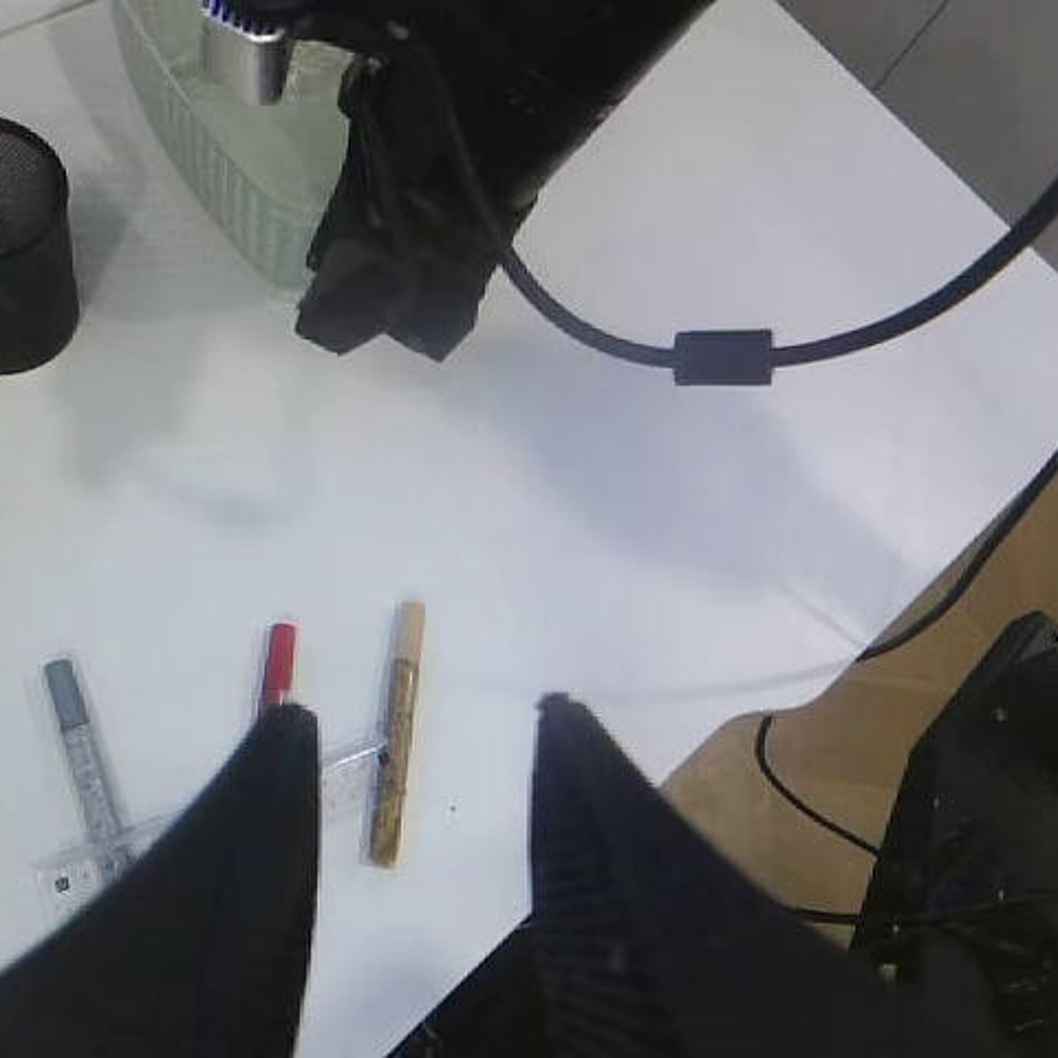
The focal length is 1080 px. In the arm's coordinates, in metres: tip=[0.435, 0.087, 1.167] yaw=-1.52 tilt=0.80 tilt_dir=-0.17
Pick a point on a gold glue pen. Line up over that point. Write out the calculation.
Gold glue pen: pixel (402, 730)
Going straight down, the gripper lands at: (216, 917)
Gap right in the picture ≈ 0.082 m
Gap up in the picture ≈ 0.085 m
Picture right, in the arm's axes = (cos(yaw), sin(yaw)) = (cos(-1.52), sin(-1.52)) = (0.051, -0.999)
Picture up, in the arm's axes = (-sin(yaw), cos(yaw)) = (0.999, 0.051)
Move = gap right × picture right + gap up × picture up = 0.082 × (0.051, -0.999) + 0.085 × (0.999, 0.051) = (0.089, -0.078) m
New position = tip + move = (0.435, 0.087) + (0.089, -0.078) = (0.524, 0.009) m
Distance to move = √(0.089² + (-0.078)²) = 0.118 m
Already lined up (within 0.02 m)? 0.118 ≥ 0.02, so no
